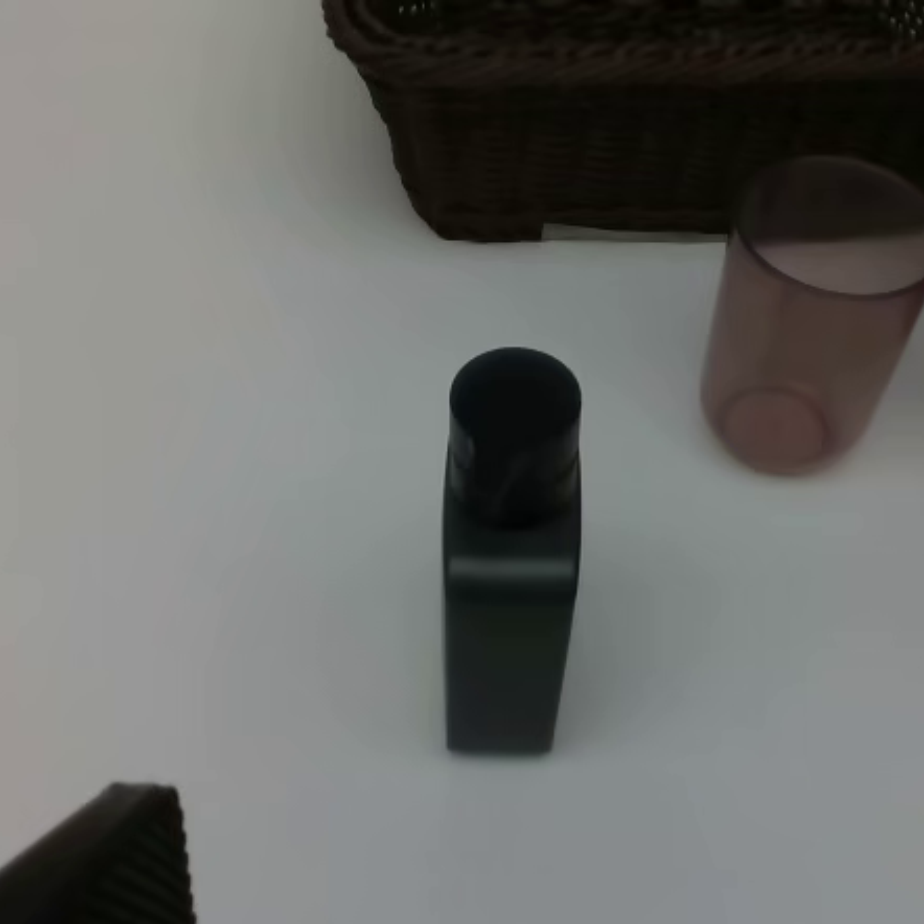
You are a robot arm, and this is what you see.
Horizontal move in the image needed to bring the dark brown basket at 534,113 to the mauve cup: right.
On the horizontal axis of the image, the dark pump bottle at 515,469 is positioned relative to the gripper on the left.
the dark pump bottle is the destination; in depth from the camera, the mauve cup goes closer
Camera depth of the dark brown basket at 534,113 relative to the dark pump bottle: farther.
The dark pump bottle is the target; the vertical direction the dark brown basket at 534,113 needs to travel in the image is down.
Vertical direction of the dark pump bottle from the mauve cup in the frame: down
